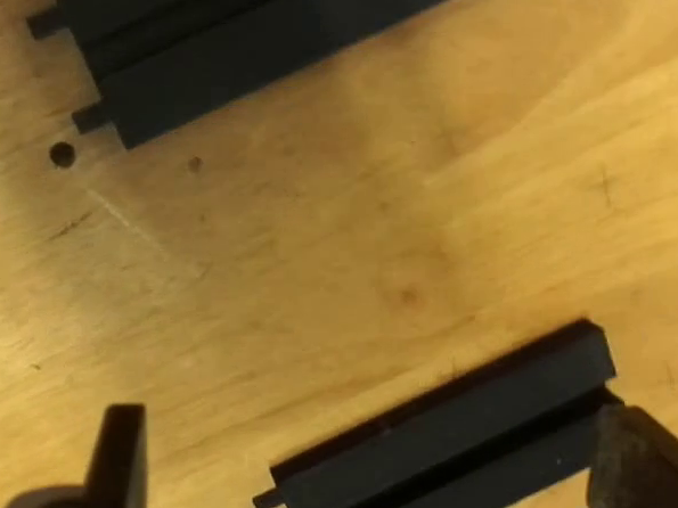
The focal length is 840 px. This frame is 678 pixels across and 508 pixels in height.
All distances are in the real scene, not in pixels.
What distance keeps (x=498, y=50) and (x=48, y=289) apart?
195 mm

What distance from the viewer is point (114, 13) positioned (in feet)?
0.917

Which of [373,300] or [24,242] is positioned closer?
[24,242]

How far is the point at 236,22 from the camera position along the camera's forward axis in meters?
0.292

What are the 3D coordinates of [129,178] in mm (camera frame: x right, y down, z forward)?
(-78, -28, 307)

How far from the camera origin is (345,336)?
351 mm

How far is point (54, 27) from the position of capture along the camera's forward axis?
11.21 inches

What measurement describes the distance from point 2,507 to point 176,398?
0.086 meters

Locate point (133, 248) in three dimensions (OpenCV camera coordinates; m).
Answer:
(-0.079, -0.002, 0.314)

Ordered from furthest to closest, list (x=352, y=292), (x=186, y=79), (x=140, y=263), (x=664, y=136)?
(x=664, y=136)
(x=352, y=292)
(x=140, y=263)
(x=186, y=79)

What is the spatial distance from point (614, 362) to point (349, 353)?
0.379ft

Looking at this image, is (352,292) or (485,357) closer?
(352,292)

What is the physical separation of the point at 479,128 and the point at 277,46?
0.091m

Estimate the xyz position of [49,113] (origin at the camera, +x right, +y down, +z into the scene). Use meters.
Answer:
(-0.104, -0.051, 0.293)

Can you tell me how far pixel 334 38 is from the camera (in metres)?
0.305

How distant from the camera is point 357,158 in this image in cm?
33.2

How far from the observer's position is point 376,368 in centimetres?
35.9

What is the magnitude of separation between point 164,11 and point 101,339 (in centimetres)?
12.5

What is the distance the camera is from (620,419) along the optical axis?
0.159m

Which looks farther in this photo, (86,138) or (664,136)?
(664,136)

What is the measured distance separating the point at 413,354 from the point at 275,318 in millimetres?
64

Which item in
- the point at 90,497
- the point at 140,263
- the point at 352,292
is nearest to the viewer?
the point at 90,497

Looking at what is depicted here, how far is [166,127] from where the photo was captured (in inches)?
11.59
